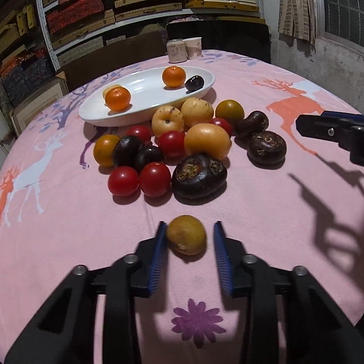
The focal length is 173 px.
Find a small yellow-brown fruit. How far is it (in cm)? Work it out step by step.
Pixel: (187, 235)
Opposite edges: (186, 256), (187, 214)
Size in the image = sqrt((187 - 186)**2 + (256 - 214)**2) = 42 px
Physical size ~ 2.8 cm
Distance from the camera = focal length * physical size / size in the image = 173 * 2.8 / 42 = 11.5 cm
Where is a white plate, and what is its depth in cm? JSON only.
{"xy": [125, 119], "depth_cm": 19.7}
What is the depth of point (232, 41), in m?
1.24
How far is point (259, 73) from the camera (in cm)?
34.4
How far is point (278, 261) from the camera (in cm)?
10.4
